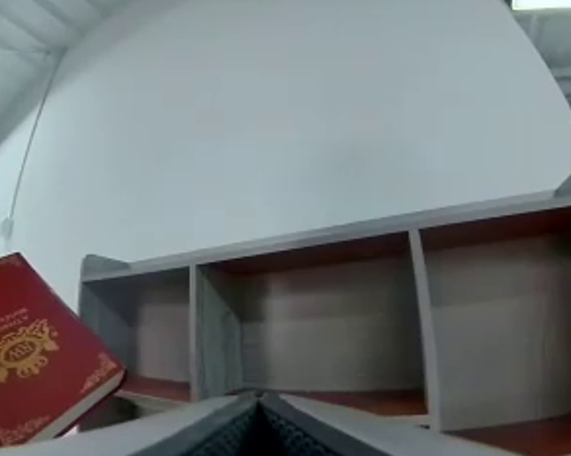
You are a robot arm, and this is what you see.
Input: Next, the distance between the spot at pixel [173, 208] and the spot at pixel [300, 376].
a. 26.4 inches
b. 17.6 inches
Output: b. 17.6 inches
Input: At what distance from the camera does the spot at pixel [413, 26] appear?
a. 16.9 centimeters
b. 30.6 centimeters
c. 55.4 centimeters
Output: c. 55.4 centimeters
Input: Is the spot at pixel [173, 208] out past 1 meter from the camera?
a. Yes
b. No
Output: b. No
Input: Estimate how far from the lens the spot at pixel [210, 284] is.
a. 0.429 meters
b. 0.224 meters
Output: a. 0.429 meters
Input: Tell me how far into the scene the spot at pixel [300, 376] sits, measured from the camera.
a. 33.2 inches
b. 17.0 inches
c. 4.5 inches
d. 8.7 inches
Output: b. 17.0 inches
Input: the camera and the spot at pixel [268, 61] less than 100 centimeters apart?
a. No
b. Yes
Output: b. Yes
